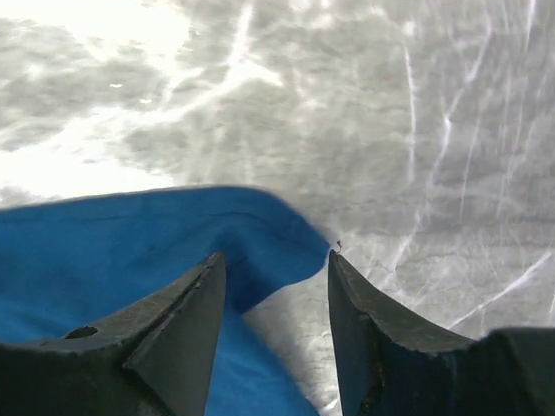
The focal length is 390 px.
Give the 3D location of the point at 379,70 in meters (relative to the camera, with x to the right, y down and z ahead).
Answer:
(0.042, -0.056, 0.160)

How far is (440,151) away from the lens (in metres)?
0.172

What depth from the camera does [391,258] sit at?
19.3 cm

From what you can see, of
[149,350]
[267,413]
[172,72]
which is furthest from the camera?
[267,413]

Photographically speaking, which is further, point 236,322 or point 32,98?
point 236,322

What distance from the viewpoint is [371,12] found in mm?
153

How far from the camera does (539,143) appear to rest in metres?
0.168

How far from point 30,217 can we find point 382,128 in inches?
6.78

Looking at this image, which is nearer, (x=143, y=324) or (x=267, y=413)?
(x=143, y=324)

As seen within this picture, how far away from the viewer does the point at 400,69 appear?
0.160 meters

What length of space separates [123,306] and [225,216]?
72 mm

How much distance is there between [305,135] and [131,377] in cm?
12.9

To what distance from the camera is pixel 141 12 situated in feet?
0.516

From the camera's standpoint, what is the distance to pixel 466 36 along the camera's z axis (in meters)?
0.154

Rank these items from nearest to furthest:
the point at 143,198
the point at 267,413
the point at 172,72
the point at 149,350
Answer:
the point at 149,350 < the point at 172,72 < the point at 143,198 < the point at 267,413

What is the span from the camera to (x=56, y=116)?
0.574 feet

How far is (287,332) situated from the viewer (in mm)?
213

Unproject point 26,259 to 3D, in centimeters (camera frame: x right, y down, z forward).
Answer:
(-12.6, 2.6, 19.8)

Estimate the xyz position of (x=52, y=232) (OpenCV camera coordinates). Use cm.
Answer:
(-11.0, 1.2, 19.4)

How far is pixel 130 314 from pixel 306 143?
11.0cm

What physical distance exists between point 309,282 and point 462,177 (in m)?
0.089

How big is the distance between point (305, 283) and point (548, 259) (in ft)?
0.396

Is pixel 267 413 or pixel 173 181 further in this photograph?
pixel 267 413
